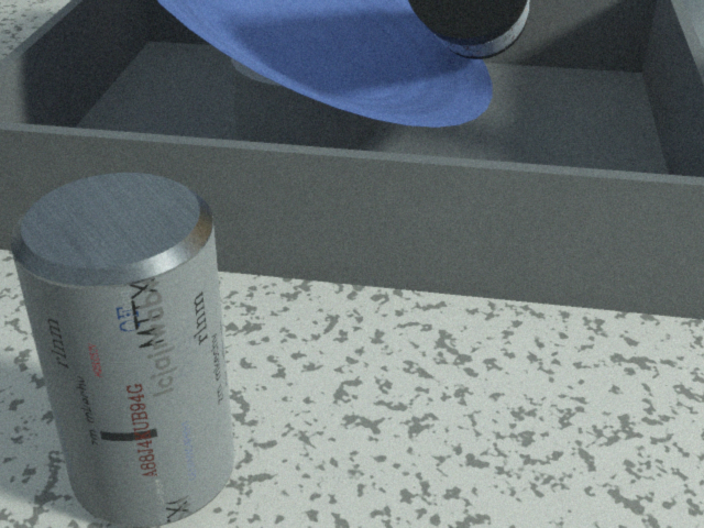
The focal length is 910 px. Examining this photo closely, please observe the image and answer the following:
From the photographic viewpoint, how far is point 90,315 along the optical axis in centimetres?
28.0

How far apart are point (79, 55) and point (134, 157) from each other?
194 millimetres

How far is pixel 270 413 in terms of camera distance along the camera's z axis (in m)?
0.395

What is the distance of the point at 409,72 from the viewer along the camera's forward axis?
575mm

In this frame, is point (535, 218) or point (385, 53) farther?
point (385, 53)

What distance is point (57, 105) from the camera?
57.7 centimetres

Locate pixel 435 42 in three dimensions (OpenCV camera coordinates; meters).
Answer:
(0.055, -0.148, 0.606)

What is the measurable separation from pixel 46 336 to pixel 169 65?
43.6 cm

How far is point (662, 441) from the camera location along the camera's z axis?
38.5 cm

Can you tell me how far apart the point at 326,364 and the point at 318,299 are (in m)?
0.049

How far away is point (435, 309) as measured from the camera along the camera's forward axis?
45.6 centimetres

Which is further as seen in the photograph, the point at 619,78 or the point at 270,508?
the point at 619,78

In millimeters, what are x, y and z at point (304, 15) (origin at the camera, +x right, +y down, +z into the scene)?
(-30, -156, 570)

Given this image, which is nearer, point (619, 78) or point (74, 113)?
point (74, 113)

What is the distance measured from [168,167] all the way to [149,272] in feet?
0.586

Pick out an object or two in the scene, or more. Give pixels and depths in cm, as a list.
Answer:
- can (130, 343): 28.8 cm
- bottle (474, 24): 43.4 cm

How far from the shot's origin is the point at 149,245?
11.19 inches

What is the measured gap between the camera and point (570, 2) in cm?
66.3
